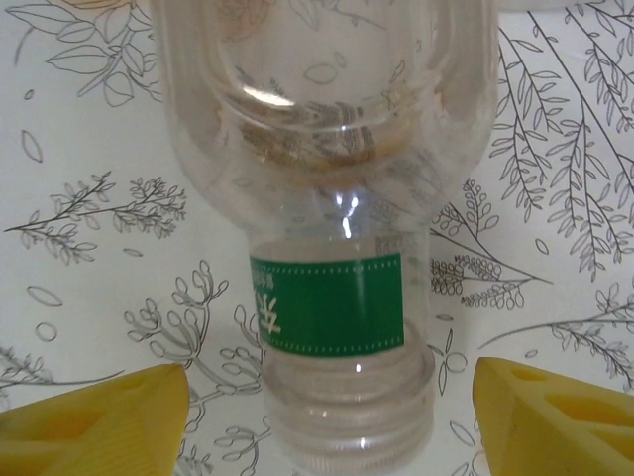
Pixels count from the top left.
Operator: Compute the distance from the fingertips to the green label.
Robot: ~1.3 in.
